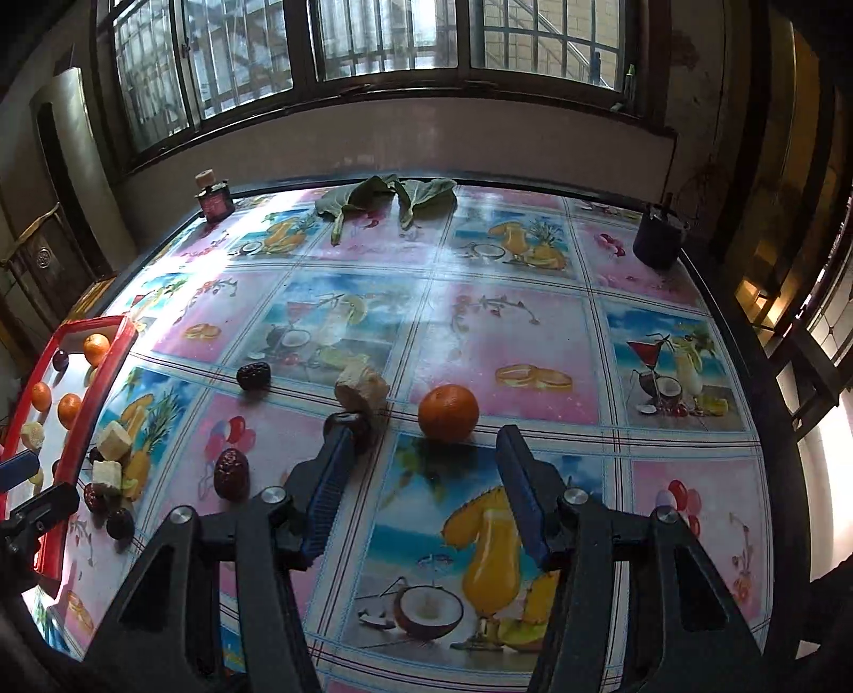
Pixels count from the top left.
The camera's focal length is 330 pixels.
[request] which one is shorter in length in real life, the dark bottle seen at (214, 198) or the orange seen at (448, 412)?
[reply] The orange.
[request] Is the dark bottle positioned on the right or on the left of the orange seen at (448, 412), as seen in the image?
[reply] Left.
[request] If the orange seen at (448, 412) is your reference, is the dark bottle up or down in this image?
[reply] Up.
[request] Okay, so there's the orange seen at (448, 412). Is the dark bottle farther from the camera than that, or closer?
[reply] Farther.
